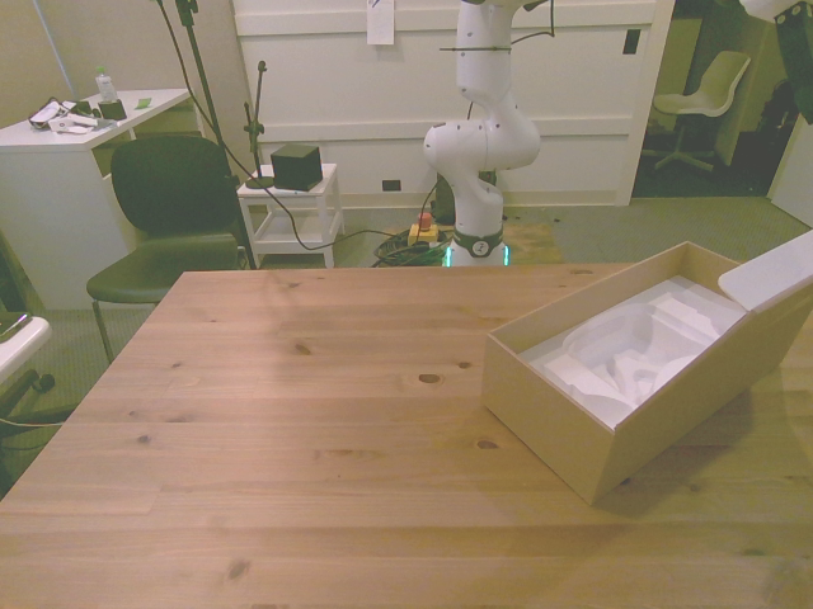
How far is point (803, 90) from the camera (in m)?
0.444
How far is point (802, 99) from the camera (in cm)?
44.6
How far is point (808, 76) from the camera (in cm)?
43.9
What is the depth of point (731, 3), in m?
0.622
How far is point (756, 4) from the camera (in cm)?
43.8
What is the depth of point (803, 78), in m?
0.442
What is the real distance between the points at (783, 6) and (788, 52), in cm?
3.9
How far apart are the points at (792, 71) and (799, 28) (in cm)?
3.5
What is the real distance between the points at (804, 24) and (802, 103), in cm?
6.5
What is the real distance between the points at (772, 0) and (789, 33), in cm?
3.6
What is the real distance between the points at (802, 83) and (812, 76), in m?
0.008
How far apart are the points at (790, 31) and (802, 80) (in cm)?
4.6
